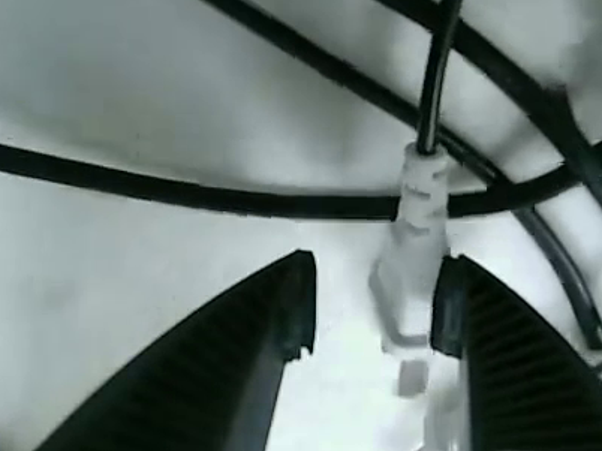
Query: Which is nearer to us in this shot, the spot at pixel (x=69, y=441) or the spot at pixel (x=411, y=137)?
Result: The spot at pixel (x=69, y=441).
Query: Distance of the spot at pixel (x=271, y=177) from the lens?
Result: It's roughly 0.133 m from the lens.
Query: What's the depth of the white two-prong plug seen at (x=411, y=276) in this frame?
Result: I'd estimate 0.123 m.
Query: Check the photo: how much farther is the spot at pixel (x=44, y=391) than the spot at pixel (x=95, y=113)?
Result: I'd say 0.035 m.
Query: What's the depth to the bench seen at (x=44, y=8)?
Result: Maybe 0.120 m.
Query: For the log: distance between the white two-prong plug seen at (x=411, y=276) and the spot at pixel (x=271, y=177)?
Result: roughly 0.034 m
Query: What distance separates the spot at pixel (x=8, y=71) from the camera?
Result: About 0.126 m from the camera.
